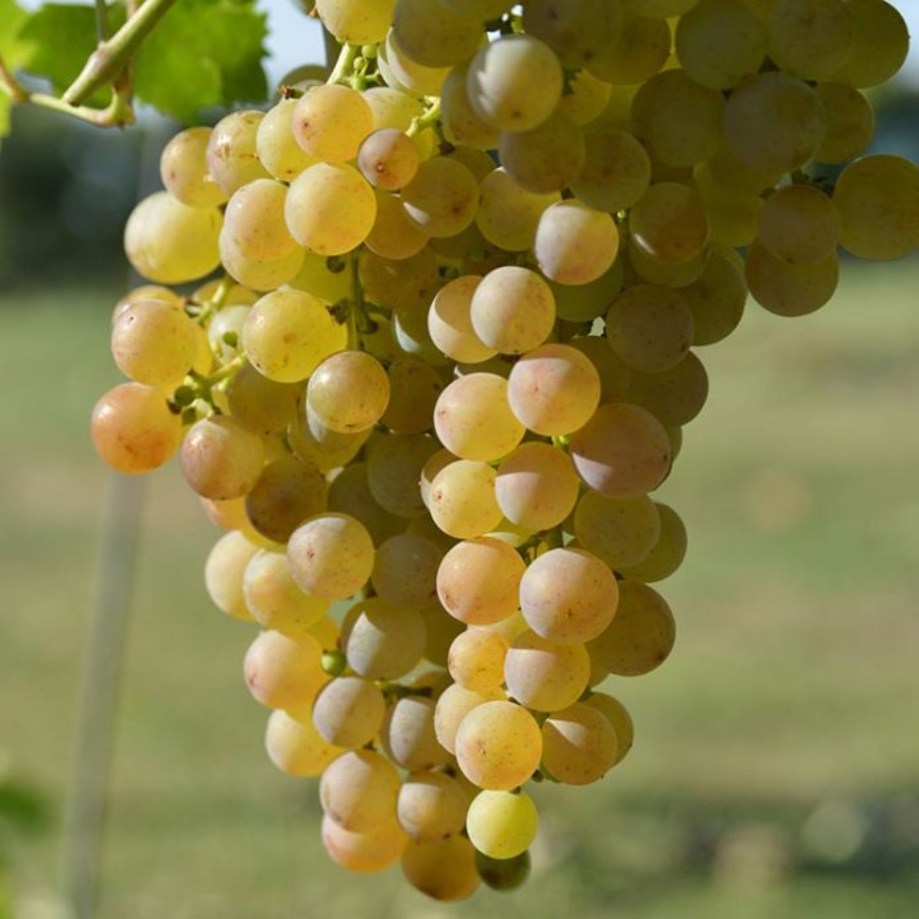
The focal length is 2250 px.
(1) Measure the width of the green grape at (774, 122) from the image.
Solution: approx. 0.6 in
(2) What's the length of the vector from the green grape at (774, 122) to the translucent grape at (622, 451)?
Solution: approx. 2.2 in
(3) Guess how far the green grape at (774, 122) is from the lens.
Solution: approx. 13.9 in
